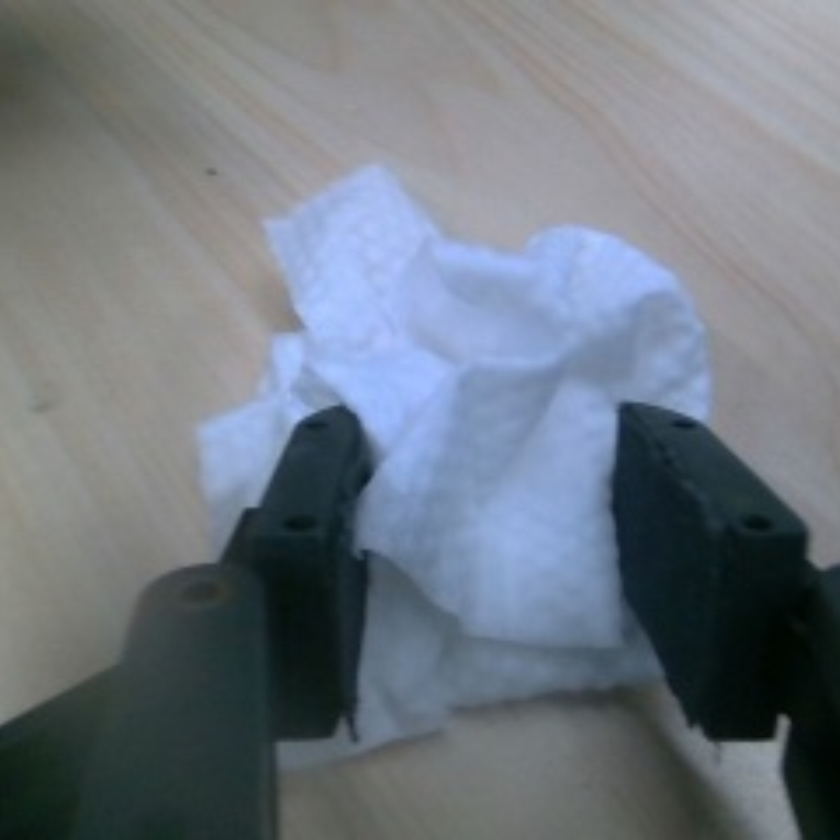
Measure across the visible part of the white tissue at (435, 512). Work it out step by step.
Actual size ~ 6.6 cm
Edge pixels: (393, 736), (486, 248)
Apparent size = sqrt((486 - 393)**2 + (736 - 248)**2) = 497 px
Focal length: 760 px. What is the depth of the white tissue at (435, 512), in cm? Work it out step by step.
Distance = focal length * actual size / apparent size = 760 * 6.6 / 497 = 10.1 cm
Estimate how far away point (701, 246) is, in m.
0.138
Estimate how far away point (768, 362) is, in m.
0.126
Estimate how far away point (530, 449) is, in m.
0.094
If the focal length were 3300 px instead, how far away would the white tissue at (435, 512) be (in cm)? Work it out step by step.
Distance = focal length * actual size / apparent size = 3300 * 6.6 / 497 = 43.8 cm
